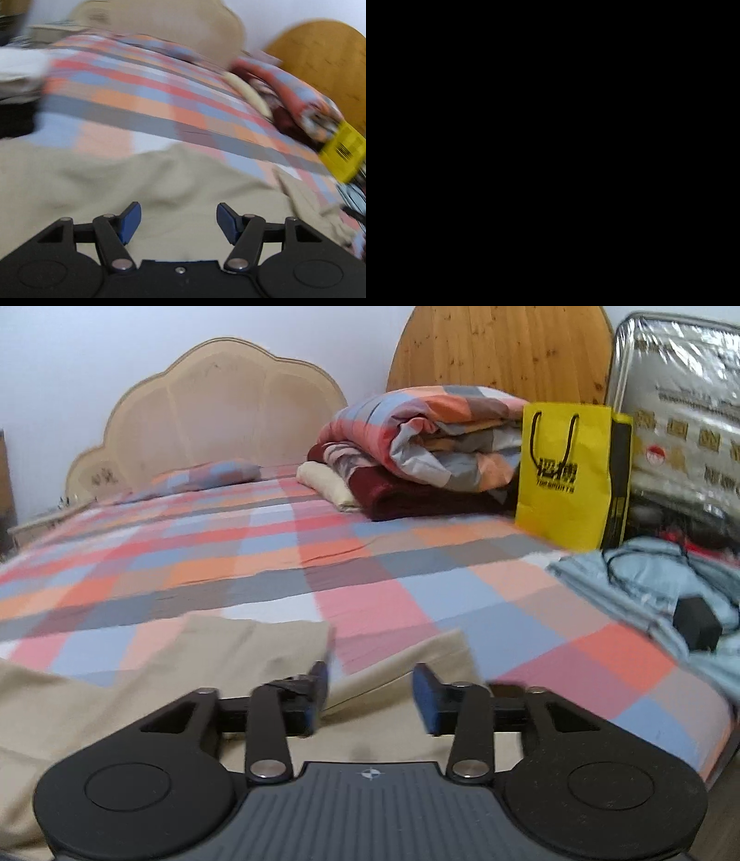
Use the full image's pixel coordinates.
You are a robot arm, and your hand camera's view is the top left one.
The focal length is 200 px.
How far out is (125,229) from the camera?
10.2 centimetres

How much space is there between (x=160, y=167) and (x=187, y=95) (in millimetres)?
535

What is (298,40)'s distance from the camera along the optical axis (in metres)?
1.36

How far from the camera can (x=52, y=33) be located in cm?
101.7

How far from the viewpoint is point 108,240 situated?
0.07 meters

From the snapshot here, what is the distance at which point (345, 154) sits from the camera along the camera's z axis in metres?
0.75

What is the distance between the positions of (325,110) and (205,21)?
1.32m

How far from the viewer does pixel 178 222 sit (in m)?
0.27

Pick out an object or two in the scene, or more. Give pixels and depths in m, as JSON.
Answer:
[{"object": "beige pants", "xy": [92, 185], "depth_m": 0.262}]

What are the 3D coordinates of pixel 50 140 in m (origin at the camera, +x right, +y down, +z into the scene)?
(-0.238, -0.017, 0.295)

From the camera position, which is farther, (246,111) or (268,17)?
(268,17)

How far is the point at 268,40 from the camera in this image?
1688 mm

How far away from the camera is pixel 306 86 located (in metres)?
0.89

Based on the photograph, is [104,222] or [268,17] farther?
[268,17]

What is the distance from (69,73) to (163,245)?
63.0 cm

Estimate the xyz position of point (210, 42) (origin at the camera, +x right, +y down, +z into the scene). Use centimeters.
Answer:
(26.3, -102.1, 167.0)

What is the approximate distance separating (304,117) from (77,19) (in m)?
1.86

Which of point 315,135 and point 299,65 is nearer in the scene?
point 315,135
